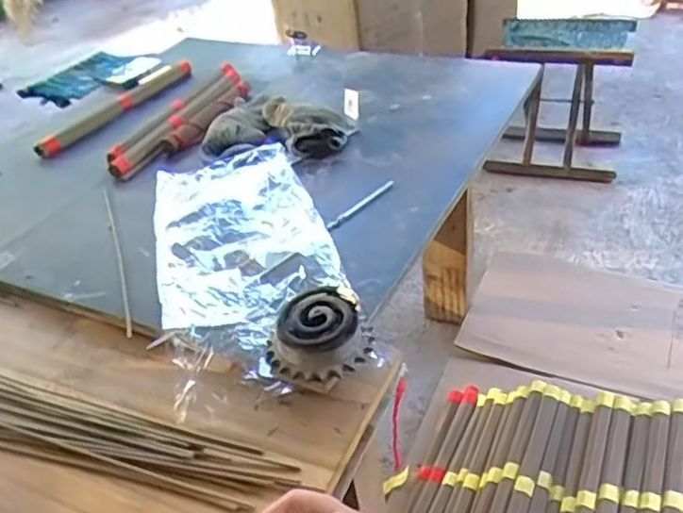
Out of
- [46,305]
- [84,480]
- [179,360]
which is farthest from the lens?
[46,305]

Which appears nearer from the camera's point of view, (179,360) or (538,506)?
(179,360)

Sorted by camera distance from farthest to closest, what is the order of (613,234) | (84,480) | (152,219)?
(613,234), (152,219), (84,480)

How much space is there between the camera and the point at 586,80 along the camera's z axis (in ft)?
4.852

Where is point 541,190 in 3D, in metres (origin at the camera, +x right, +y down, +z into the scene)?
(0.460, -0.151, 1.493)

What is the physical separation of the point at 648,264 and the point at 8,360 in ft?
3.645

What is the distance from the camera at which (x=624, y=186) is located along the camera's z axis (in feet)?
4.885

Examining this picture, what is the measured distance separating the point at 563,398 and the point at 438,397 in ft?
0.765

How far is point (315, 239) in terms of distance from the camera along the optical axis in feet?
2.148

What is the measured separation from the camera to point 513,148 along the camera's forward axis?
1694mm

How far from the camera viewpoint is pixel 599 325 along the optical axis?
3.723 feet

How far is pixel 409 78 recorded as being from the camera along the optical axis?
100.8cm

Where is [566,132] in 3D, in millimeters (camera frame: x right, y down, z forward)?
(572, -316, 1648)

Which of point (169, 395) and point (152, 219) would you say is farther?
point (152, 219)

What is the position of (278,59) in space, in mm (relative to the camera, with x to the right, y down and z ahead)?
(-114, -358, 1179)

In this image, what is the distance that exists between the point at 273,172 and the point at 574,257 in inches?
29.64

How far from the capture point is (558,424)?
2.868ft

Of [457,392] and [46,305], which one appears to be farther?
[457,392]

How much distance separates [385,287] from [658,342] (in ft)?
2.253

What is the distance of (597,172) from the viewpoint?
151.0 centimetres

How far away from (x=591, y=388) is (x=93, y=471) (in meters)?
0.776

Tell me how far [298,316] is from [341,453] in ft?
0.377

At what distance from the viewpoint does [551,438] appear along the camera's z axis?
2.884 feet
